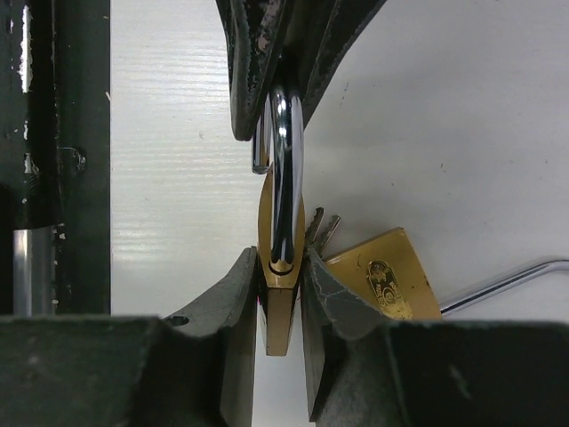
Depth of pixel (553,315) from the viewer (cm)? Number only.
18.3
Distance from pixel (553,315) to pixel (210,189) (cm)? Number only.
19.6
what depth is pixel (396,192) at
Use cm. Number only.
18.5
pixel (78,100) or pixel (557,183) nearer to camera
pixel (557,183)
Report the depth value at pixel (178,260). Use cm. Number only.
19.2
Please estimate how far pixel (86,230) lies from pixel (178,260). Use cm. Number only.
6.7
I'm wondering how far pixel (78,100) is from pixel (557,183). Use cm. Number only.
27.5
